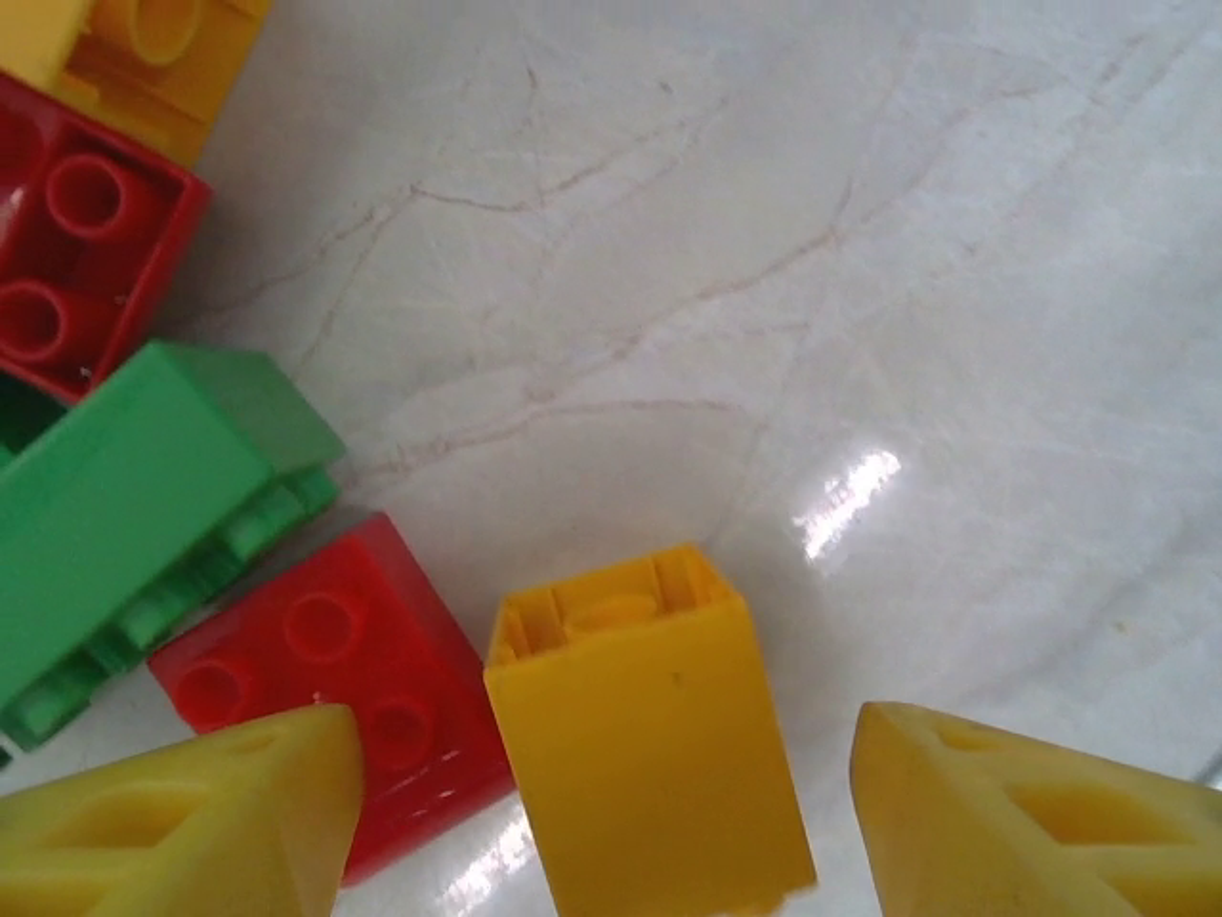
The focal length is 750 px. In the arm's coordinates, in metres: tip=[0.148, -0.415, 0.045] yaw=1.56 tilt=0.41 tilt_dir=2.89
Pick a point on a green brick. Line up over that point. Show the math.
Green brick: at (136, 509)
Going straight down, the gripper lands at: (606, 744)
Gap right in the image: about -0.052 m
Gap up in the image: about 0.031 m
Image right, in the arm's axes = (cos(yaw), sin(yaw)) = (cos(1.56), sin(1.56)) = (0.011, 1.000)
Image up, in the arm's axes = (-sin(yaw), cos(yaw)) = (-1.000, 0.011)
Move = gap right * image right + gap up * image up = -0.052 * (0.011, 1.000) + 0.031 * (-1.000, 0.011) = (-0.032, -0.052) m
New position = tip + move = (0.148, -0.415) + (-0.032, -0.052) = (0.116, -0.467) m
Length of the move = sqrt((-0.032)^2 + (-0.052)^2) = 0.061 m
Lined up before the move (within 0.02 m)? 0.061 >= 0.02, so no
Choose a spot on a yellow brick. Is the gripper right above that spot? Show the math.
Yellow brick: at (648, 746)
Going straight down, the gripper lands at: (606, 744)
Gap right in the image: about 0.005 m
Gap up in the image: about 0.002 m
Image right, in the arm's axes = (cos(yaw), sin(yaw)) = (cos(1.56), sin(1.56)) = (0.011, 1.000)
Image up, in the arm's axes = (-sin(yaw), cos(yaw)) = (-1.000, 0.011)
Move = gap right * image right + gap up * image up = 0.005 * (0.011, 1.000) + 0.002 * (-1.000, 0.011) = (-0.002, 0.005) m
New position = tip + move = (0.148, -0.415) + (-0.002, 0.005) = (0.146, -0.410) m
Length of the move = sqrt((-0.002)^2 + 0.005^2) = 0.005 m
Lined up (within 0.02 m)? 0.005 < 0.02, so yes
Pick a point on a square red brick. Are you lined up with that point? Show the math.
Square red brick: at (335, 669)
Going straight down, the gripper lands at: (606, 744)
Gap right in the image: about -0.035 m
Gap up in the image: about 0.008 m
Image right, in the arm's axes = (cos(yaw), sin(yaw)) = (cos(1.56), sin(1.56)) = (0.011, 1.000)
Image up, in the arm's axes = (-sin(yaw), cos(yaw)) = (-1.000, 0.011)
Move = gap right * image right + gap up * image up = -0.035 * (0.011, 1.000) + 0.008 * (-1.000, 0.011) = (-0.008, -0.035) m
New position = tip + move = (0.148, -0.415) + (-0.008, -0.035) = (0.140, -0.450) m
Length of the move = sqrt((-0.008)^2 + (-0.035)^2) = 0.036 m
Lined up (within 0.02 m)? 0.036 >= 0.02, so no
